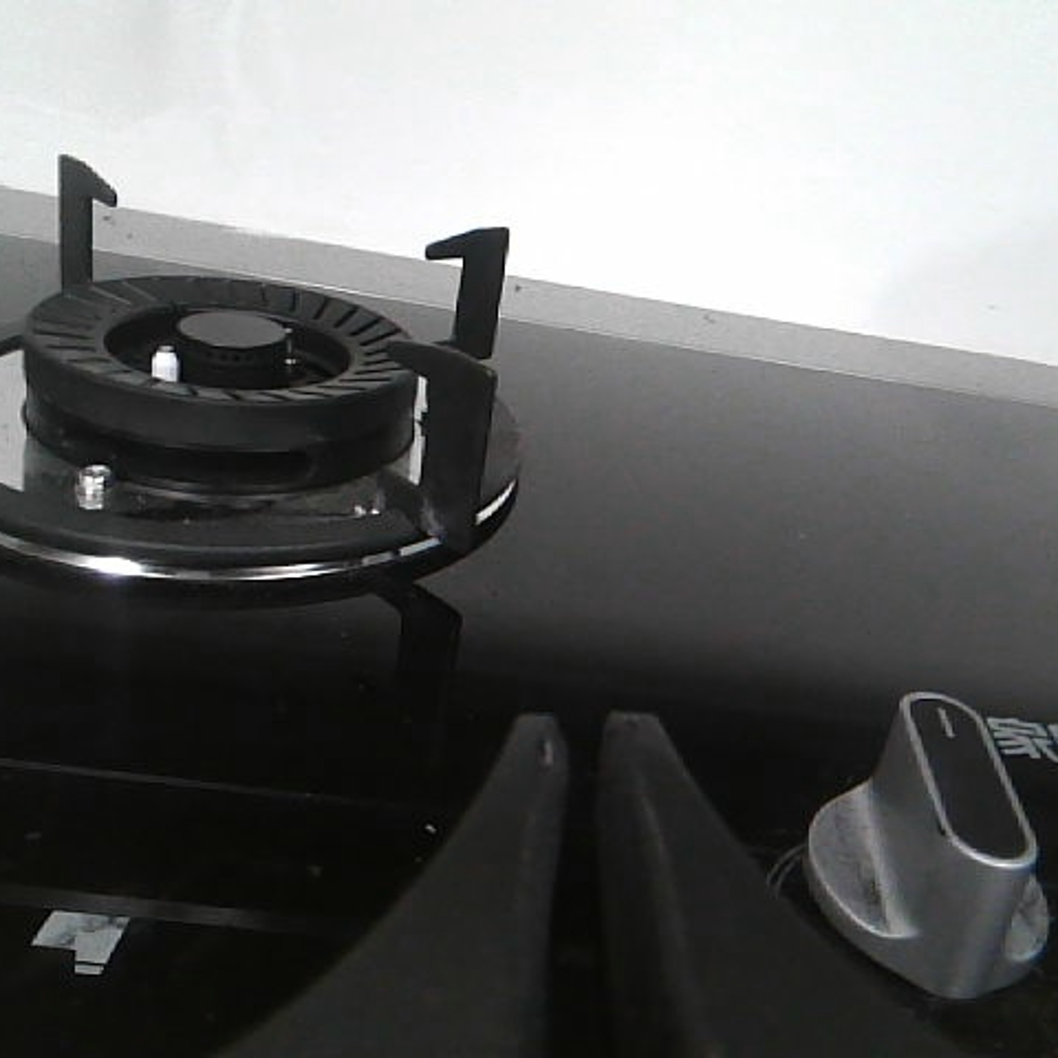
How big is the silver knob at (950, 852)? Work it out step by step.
Physical size ≈ 3.8 cm
Endpoints: (871, 960), (1008, 776)
Size in pixels = √((1008 − 871)² + (960 − 776)²) = 229 px
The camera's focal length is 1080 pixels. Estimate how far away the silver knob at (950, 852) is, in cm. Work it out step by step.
Distance = focal length × physical size ÷ size in pixels = 1080 × 3.8 ÷ 229 = 17.9 cm
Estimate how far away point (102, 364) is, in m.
0.289
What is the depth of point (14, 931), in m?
0.170
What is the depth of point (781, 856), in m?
0.209
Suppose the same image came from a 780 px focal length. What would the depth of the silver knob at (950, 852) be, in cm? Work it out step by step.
Distance = focal length × physical size ÷ size in pixels = 780 × 3.8 ÷ 229 = 12.9 cm
